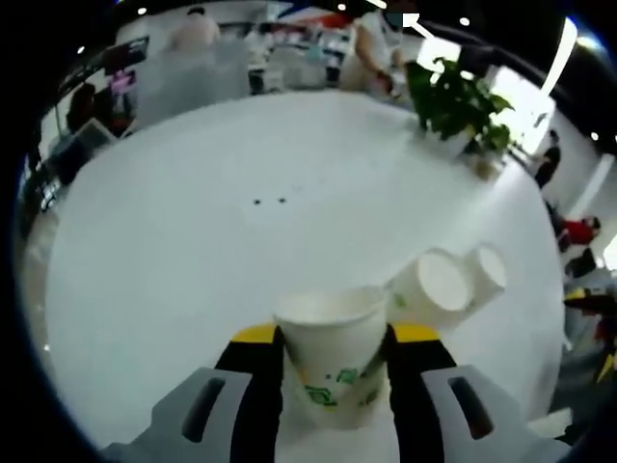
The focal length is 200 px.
Seen from the camera, the spot at column 346, row 176 lies at a depth of 33 centimeters.
The z-distance from the camera to the spot at column 327, row 211 is 27 centimeters.
Of the spot at column 396, row 285 and the spot at column 347, row 240, the one in front from the camera's view is the spot at column 396, row 285.
